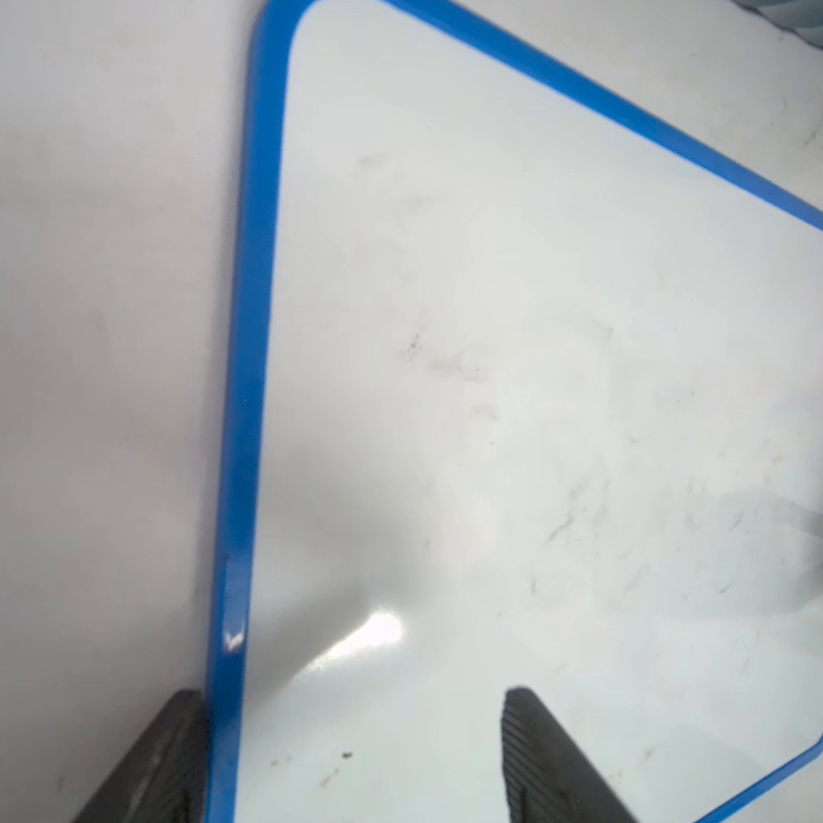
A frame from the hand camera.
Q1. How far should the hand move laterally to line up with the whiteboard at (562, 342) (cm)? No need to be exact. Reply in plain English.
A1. 5 centimeters to the right, approximately.

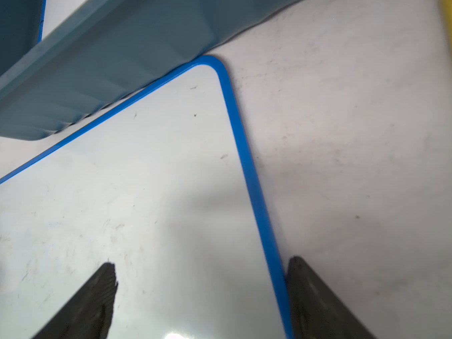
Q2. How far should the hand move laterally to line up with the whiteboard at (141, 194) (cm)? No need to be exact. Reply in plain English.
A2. 4 centimeters to the left, approximately.

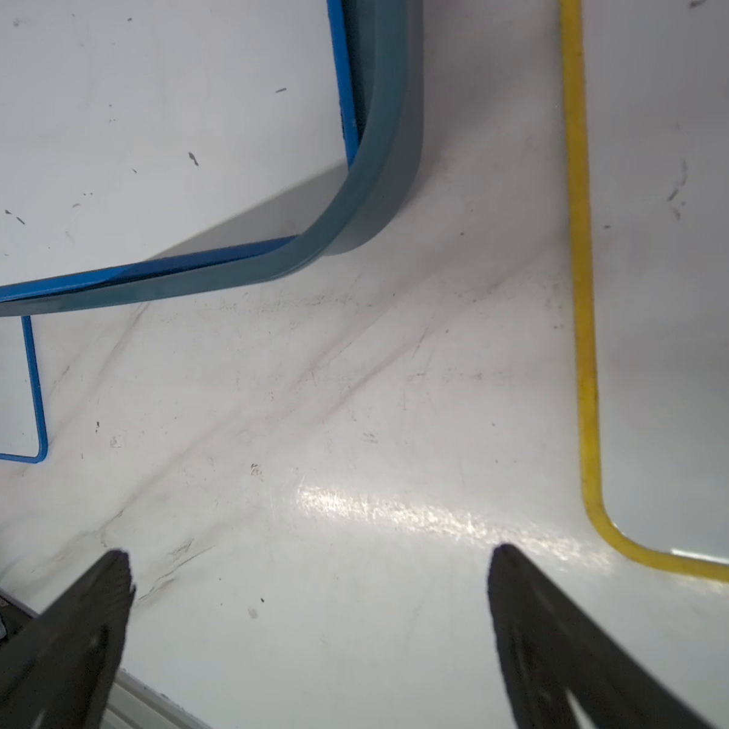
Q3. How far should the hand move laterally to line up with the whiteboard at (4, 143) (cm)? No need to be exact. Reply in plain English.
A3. 13 centimeters to the left, approximately.

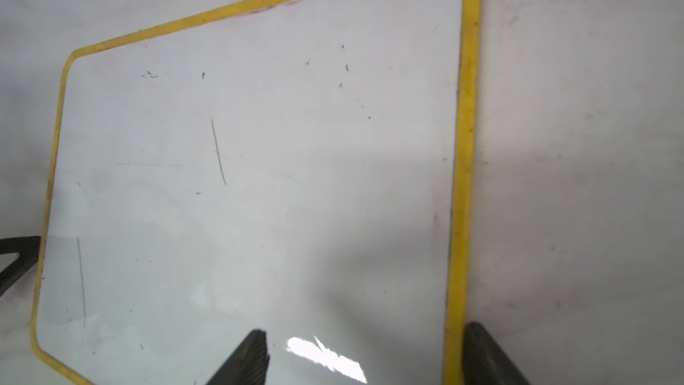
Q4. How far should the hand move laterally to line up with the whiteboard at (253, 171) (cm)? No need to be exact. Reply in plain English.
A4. 5 centimeters to the left, approximately.

